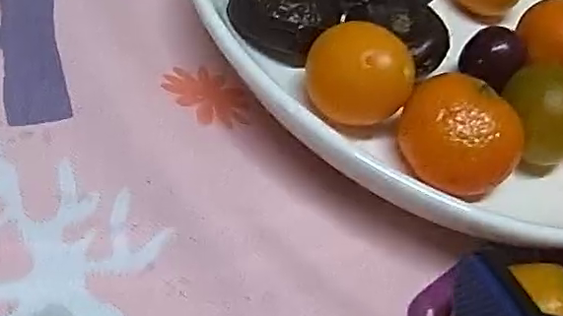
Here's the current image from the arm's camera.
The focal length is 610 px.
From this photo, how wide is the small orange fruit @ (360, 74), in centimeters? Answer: about 3.5 centimeters
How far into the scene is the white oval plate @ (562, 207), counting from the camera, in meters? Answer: about 0.196 meters
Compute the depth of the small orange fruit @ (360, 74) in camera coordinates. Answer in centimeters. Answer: about 18.7 centimeters
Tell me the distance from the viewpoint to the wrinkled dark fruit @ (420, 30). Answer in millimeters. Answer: about 224 millimeters
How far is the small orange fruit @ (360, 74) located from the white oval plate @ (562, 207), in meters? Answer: about 0.098 meters
